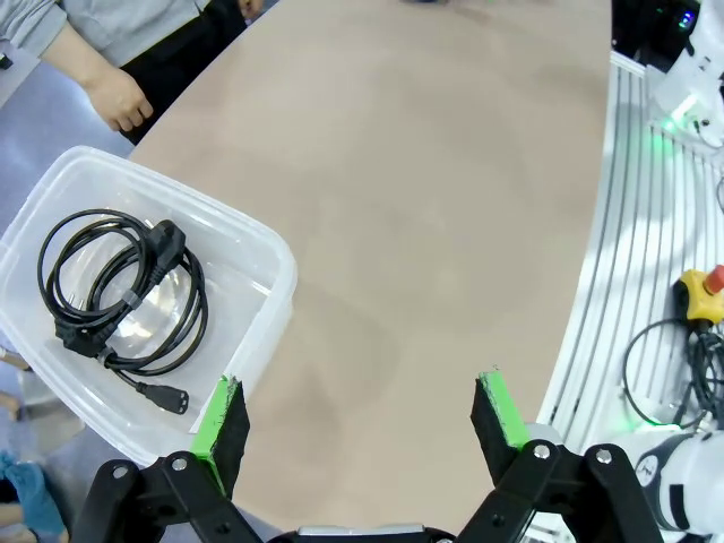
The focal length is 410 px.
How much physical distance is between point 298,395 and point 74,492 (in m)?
1.426

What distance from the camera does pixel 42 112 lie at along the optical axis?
1.814m

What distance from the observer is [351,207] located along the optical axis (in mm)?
450

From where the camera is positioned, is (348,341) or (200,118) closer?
(348,341)

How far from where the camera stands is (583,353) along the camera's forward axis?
0.527 meters

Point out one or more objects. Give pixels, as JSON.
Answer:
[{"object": "clear bin", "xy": [277, 273]}]

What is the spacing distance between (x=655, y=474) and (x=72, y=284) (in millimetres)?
709

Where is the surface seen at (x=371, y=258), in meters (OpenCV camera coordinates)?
(0.010, -0.022, 0.427)

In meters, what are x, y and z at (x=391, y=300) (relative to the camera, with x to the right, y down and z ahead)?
(0.030, 0.021, 0.409)

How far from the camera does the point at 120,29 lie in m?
0.512

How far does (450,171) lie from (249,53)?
1.232 ft

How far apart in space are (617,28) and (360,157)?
1.925 metres

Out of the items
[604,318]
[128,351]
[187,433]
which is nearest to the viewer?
[187,433]

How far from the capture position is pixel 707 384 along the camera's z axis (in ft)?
1.498

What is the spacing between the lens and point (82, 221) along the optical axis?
41.5 cm

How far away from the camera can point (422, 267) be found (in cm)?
42.1

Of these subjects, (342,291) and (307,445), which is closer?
(307,445)

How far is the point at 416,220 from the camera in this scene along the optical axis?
442 mm
